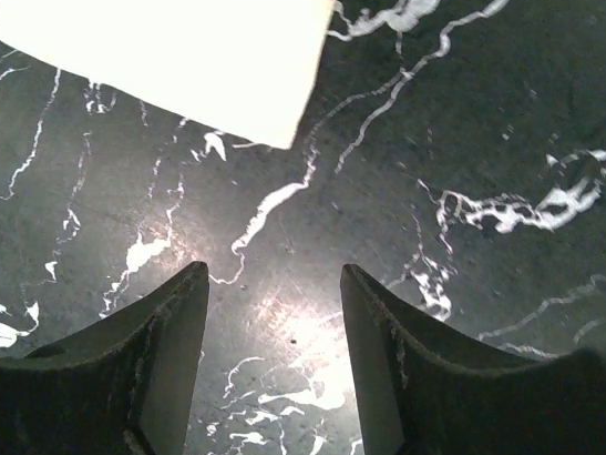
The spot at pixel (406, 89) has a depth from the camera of 6.9 inches.
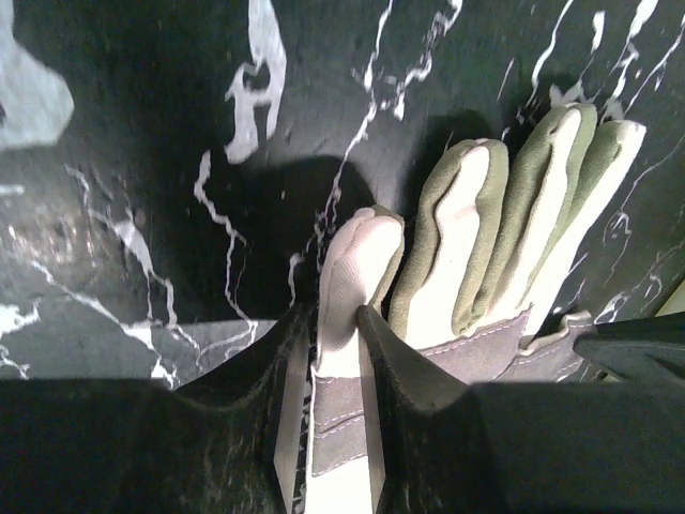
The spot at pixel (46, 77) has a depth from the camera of 3.3 inches.
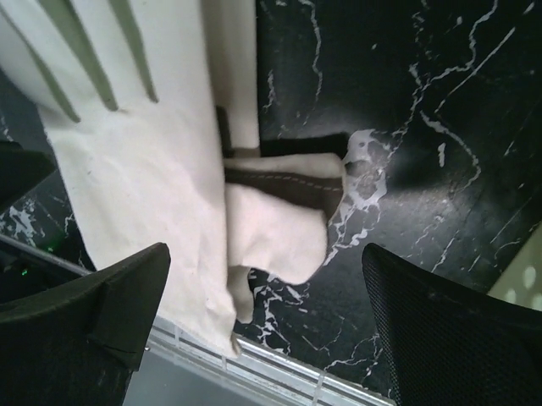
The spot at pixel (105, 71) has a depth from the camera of 6.5 inches.
